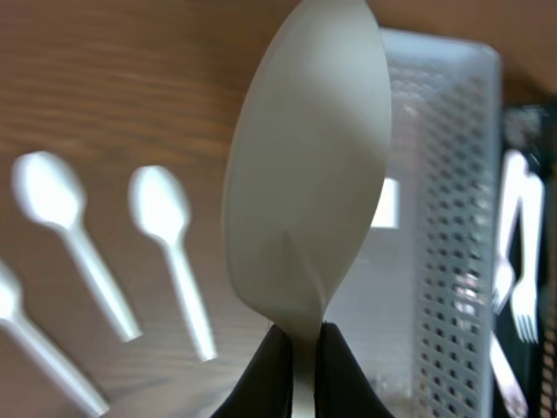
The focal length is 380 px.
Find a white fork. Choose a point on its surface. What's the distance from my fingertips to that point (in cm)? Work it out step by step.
Where the fingertips would meet: at (294, 343), depth ≈ 9.5 cm
White fork: at (523, 294), depth ≈ 36.3 cm
Forward = object depth − fingertip depth = 36.3 − 9.5 = 26.8 cm
Right of the fingertips ≈ 22.0 cm
Down from the fingertips ≈ 4.8 cm
Distance = √(forward² + right² + down²) = √(26.8² + 22.0² + 4.8²) = 35.0 cm
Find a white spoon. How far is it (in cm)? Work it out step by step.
Pixel: (158, 201)
Edges: (145, 166), (210, 358)
Span in the image = √((210 − 145)² + (358 − 166)²) = 203 px
Physical span ≈ 17.0 cm
Depth = focal length × physical span ÷ span in the image = 380 × 17.0 ÷ 203 = 31.8 cm
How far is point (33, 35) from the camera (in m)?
0.301
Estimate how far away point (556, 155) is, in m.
0.351
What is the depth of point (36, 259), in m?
0.295
